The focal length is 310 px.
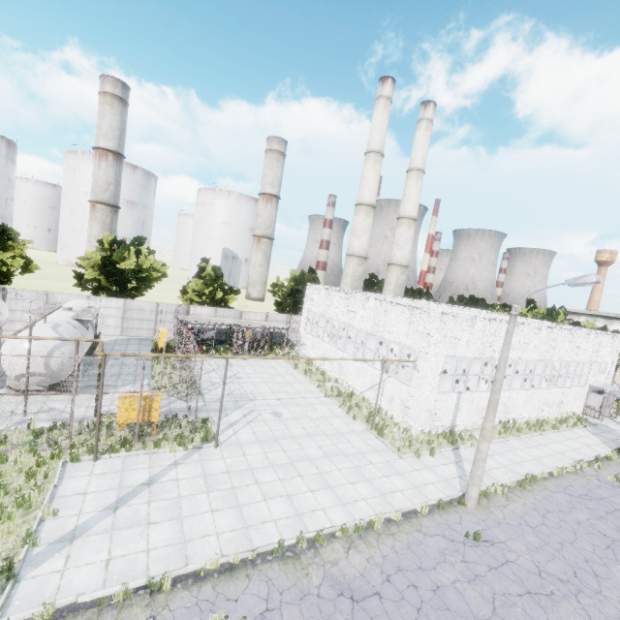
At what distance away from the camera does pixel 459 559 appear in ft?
35.1

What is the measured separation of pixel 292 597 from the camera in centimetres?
855

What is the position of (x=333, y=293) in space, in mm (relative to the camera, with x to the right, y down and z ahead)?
(2261, -1615, 29531)

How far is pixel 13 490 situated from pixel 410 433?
18.3 metres

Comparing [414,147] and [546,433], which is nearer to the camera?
[546,433]

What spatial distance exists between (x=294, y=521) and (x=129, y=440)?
27.4ft

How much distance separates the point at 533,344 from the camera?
23688 mm

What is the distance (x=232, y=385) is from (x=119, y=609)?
15392 millimetres

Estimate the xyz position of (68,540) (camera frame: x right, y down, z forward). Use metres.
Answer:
(-7.13, 6.78, 9.14)

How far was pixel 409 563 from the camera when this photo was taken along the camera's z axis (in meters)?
10.2

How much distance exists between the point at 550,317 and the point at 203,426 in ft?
149

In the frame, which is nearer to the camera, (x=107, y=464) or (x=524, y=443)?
(x=107, y=464)

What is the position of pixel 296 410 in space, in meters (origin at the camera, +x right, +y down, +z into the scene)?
(-0.86, 6.59, 20.38)

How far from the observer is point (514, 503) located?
14281 millimetres

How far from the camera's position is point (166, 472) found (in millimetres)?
12633

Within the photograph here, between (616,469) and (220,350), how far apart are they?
101 feet

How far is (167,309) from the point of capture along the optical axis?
3195 centimetres

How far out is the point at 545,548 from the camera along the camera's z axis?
11812 millimetres

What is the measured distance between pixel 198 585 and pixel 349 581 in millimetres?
4337

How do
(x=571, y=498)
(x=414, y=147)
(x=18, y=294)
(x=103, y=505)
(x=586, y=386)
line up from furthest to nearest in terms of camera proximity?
1. (x=414, y=147)
2. (x=586, y=386)
3. (x=18, y=294)
4. (x=571, y=498)
5. (x=103, y=505)

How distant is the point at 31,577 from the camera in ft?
26.2

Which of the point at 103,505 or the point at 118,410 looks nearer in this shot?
the point at 103,505

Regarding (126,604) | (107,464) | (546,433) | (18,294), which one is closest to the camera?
(126,604)
